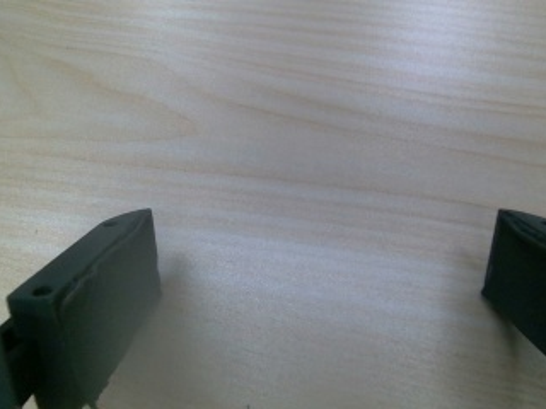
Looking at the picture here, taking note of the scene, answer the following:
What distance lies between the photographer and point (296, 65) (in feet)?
0.454

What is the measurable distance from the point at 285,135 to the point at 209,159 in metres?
0.026

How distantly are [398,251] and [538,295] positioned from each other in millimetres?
38

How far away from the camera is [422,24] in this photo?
14.7cm

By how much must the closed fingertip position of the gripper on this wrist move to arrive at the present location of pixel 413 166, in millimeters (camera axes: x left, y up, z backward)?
(-31, 19, -4)

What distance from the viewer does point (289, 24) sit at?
14.9 cm

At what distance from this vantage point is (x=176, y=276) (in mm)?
103

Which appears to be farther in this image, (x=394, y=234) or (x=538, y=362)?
(x=394, y=234)

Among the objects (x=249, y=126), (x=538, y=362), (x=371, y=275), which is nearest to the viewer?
(x=538, y=362)

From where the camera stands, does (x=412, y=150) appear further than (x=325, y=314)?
Yes

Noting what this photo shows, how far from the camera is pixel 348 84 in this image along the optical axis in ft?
0.438

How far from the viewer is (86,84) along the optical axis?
13.7 cm

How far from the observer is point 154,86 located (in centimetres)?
13.6

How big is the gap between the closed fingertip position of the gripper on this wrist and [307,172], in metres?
0.017

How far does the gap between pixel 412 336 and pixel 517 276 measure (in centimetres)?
3.1

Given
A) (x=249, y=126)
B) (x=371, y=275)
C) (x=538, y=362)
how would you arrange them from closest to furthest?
(x=538, y=362) < (x=371, y=275) < (x=249, y=126)

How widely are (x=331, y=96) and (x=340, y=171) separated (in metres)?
0.032

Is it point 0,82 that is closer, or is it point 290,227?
point 290,227

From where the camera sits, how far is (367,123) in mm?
125

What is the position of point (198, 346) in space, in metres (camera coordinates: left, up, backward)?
(0.019, -0.036, -0.094)

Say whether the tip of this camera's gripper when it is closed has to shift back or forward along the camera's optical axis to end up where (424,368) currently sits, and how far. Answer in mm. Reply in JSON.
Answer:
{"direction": "back", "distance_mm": 23}

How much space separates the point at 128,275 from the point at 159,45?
0.344ft

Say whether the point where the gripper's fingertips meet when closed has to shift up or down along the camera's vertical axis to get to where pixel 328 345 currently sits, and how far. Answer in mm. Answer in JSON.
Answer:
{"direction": "down", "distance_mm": 29}

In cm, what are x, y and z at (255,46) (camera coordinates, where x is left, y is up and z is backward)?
(0.7, 6.1, -14.4)

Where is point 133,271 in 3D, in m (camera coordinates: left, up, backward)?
(0.028, -0.014, -0.078)

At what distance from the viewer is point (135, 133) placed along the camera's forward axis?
126mm

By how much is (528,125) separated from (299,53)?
0.085m
